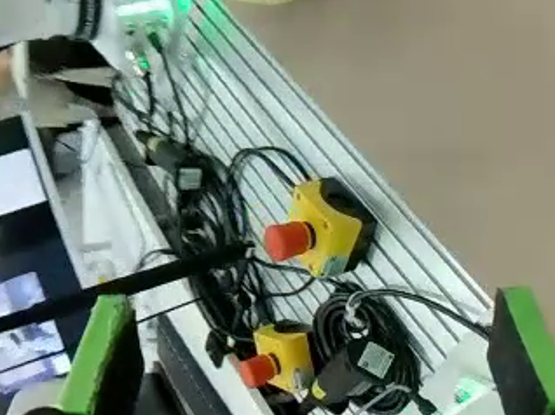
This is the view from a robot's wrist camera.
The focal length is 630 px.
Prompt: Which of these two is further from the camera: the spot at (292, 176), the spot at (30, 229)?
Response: the spot at (30, 229)

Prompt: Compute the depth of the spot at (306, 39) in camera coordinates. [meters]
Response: 0.428 metres

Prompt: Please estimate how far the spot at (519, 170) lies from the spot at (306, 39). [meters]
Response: 0.189 metres

